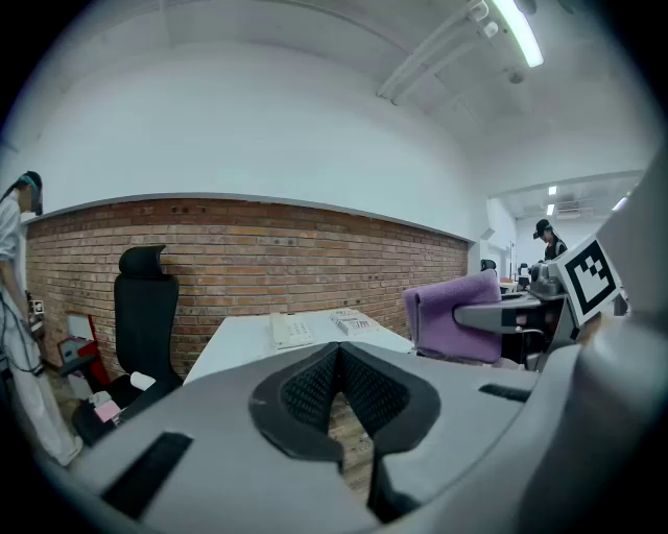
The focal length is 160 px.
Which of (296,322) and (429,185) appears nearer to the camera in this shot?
(296,322)

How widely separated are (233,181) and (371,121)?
3.928 feet

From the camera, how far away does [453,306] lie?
0.17 m

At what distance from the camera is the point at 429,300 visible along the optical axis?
17.9 cm

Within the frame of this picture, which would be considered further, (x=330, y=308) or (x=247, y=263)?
(x=330, y=308)

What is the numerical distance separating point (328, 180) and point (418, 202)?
0.86m

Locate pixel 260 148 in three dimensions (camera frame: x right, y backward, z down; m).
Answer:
(-0.426, -0.725, -0.668)

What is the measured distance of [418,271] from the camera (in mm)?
1468

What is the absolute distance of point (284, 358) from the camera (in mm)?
83

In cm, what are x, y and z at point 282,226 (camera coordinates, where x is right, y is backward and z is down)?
(-33.1, -94.0, -24.4)

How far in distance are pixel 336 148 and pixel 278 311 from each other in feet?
3.73

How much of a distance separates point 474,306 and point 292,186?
92.8cm

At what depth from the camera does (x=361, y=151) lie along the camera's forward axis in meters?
1.00

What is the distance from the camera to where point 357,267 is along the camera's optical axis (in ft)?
3.83

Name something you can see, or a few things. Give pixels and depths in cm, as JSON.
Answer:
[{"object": "phone", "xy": [290, 331], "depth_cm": 61.4}]

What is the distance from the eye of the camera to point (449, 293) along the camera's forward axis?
0.17 meters

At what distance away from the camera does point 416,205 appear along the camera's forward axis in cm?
125.3

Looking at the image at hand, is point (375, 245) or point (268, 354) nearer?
point (268, 354)
